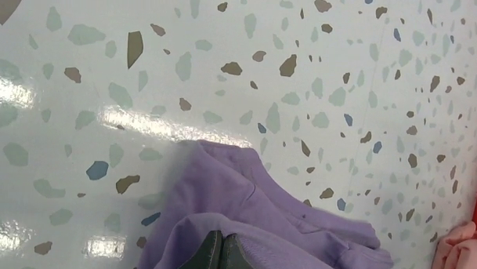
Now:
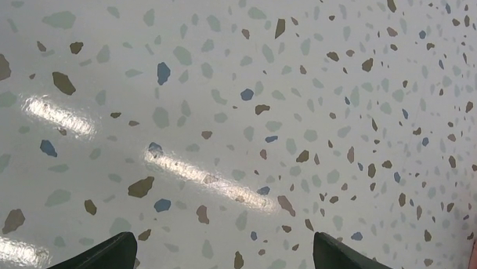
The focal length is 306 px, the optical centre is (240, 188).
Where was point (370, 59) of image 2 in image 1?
[292, 57]
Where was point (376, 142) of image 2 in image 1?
[310, 170]
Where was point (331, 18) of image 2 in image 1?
[222, 8]
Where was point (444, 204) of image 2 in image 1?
[402, 214]
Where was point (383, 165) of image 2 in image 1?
[321, 196]
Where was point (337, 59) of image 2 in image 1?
[239, 72]
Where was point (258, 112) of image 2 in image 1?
[121, 190]
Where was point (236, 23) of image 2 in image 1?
[52, 62]
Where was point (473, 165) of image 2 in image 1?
[438, 156]
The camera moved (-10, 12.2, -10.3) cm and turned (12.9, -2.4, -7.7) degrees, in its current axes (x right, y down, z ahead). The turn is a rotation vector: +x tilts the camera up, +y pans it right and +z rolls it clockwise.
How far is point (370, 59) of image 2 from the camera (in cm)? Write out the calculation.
Match in image 1: (292, 57)
Lens distortion: small
Without the rotation = (292, 57) rotated by (-12.9, 2.4, 7.7) degrees = (313, 140)
Disparity in y = 140 − 59 = 81 px
Pixels from centre = 140 − 188 = -48 px
Depth = (focal length × move down − pixels from centre × move ahead) ÷ disparity = (306 × 12.2 − (-48) × (-10.3)) ÷ 81 = (3733.2 − 494.4) ÷ 81 = 3238.8 ÷ 81 = 40.0 cm
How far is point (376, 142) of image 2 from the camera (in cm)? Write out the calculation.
Match in image 1: (310, 170)
Lens distortion: small
Without the rotation = (310, 170) rotated by (-12.9, 2.4, 7.7) degrees = (322, 250)
Disparity in y = 250 − 142 = 108 px
Pixels from centre = 250 − 188 = 62 px
Depth = (focal length × move down − pixels from centre × move ahead) ÷ disparity = (306 × 12.2 − 62 × (-10.3)) ÷ 108 = (3733.2 − (-638.6)) ÷ 108 = 4371.8 ÷ 108 = 40.5 cm
